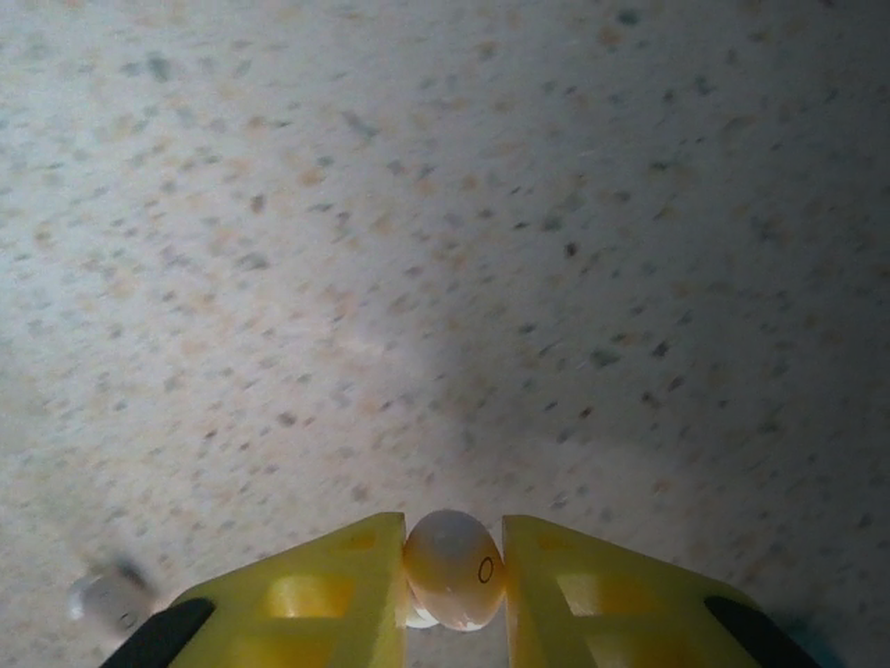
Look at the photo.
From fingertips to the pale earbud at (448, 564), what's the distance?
0.7 centimeters
